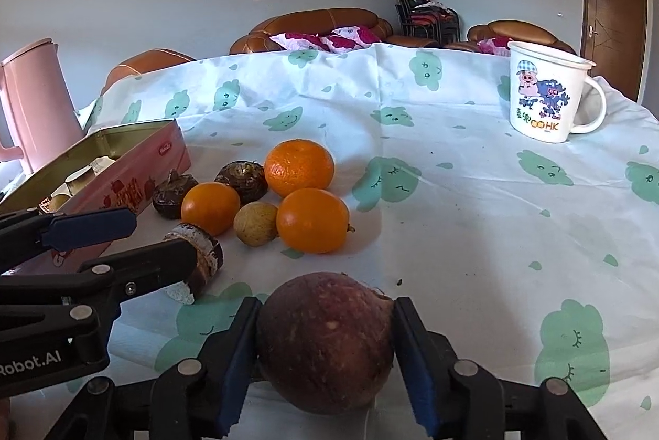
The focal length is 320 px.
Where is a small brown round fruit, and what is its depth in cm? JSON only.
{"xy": [255, 223], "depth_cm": 17.6}
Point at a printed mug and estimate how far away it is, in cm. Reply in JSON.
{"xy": [549, 79], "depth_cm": 23.4}
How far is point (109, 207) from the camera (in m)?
0.20
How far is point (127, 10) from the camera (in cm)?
167.3
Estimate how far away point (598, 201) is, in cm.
18.7
